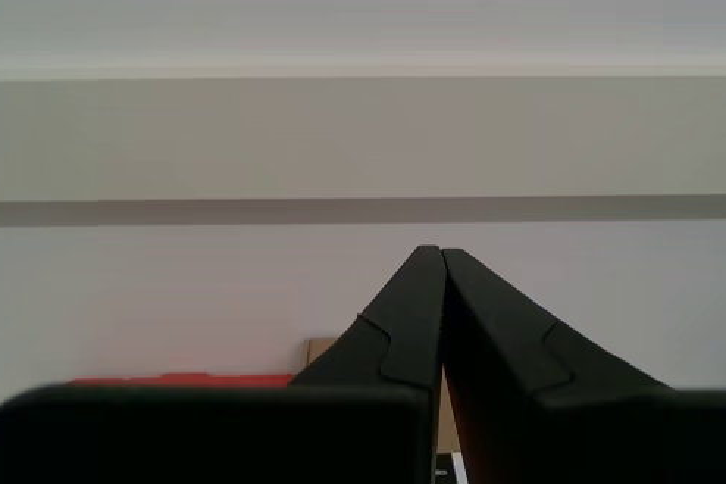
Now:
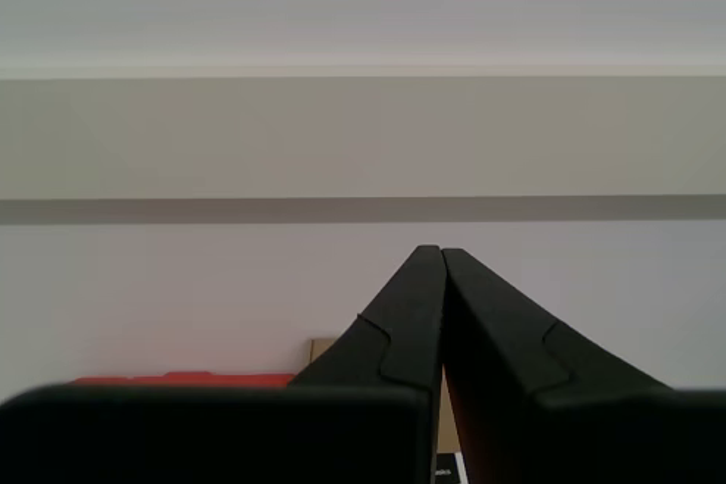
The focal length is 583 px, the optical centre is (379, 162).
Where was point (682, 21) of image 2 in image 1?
out of view
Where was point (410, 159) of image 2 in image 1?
[440, 90]
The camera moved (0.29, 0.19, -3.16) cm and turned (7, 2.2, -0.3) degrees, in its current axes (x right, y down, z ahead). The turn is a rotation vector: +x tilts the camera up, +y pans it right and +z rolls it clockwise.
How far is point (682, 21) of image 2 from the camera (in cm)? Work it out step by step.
Match in image 1: out of view, so can't triangulate
Depth ~ 41.9 cm
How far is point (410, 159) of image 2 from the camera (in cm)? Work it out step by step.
Match in image 1: (440, 90)
Lens distortion: small
With the camera's turn undone = (440, 90) rotated by (-7, -2.2, 0.3) degrees = (417, 162)
Disparity in x = 417 - 410 = 7 px, too small to triangulate
Depth ~ 40.2 cm
